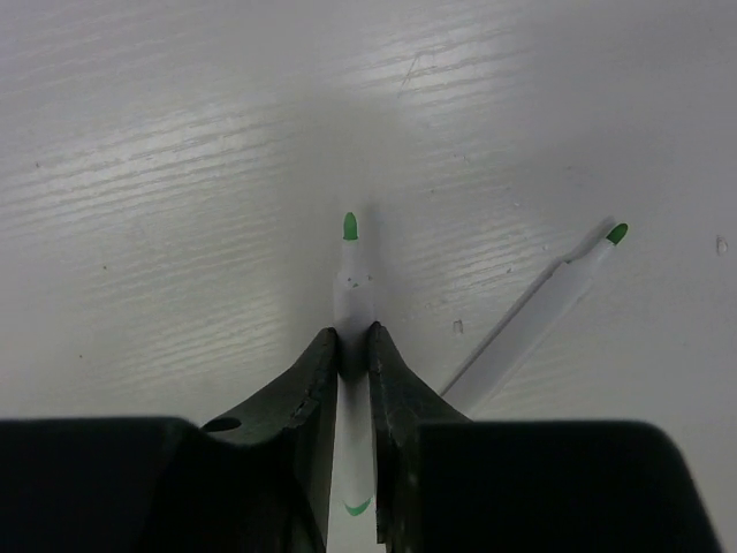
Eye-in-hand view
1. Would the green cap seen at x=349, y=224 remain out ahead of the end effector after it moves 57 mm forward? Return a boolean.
False
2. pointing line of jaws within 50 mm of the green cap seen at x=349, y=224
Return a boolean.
True
